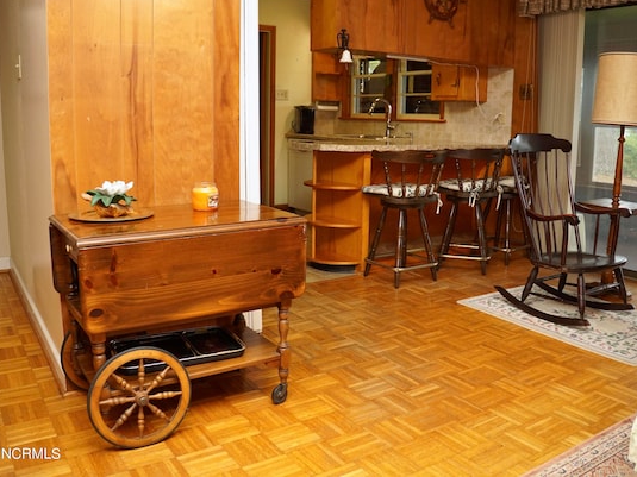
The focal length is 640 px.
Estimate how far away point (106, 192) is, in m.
2.219
